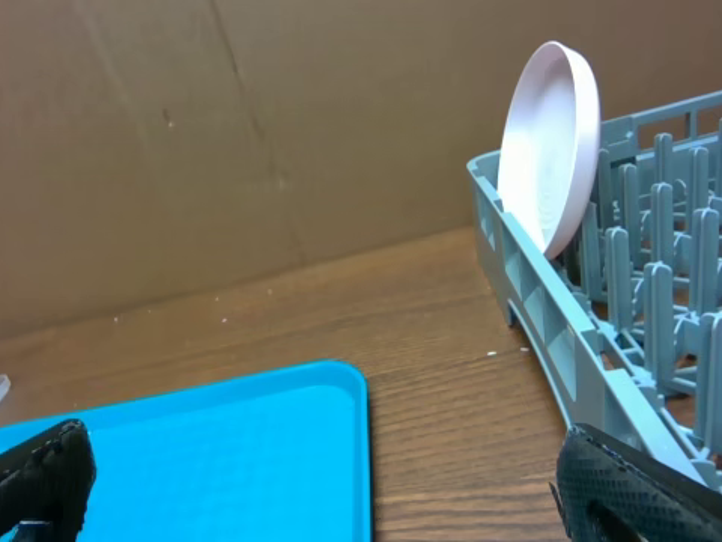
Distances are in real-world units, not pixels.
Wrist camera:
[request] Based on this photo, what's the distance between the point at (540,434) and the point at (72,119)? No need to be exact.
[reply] The distance is about 60 centimeters.
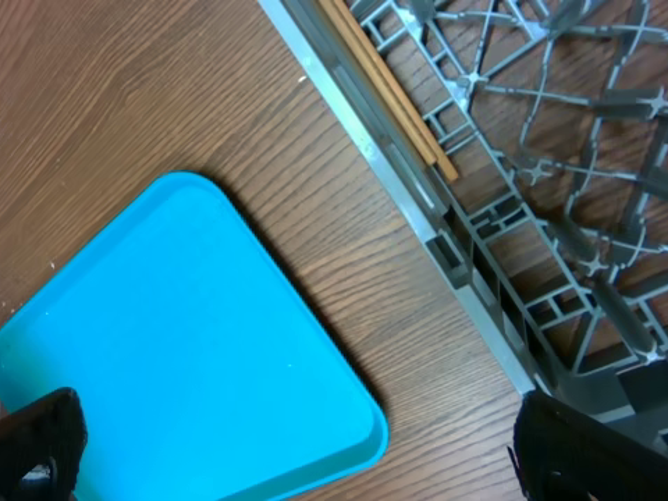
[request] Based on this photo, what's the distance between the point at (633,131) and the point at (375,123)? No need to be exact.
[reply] The distance is about 16 centimeters.
